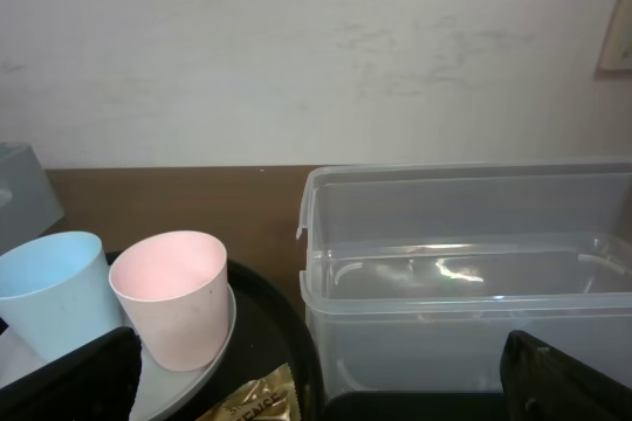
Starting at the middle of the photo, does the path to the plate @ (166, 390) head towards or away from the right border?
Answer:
Away from.
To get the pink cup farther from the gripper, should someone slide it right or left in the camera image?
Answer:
Left.
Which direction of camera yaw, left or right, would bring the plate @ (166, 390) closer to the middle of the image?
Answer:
Left.
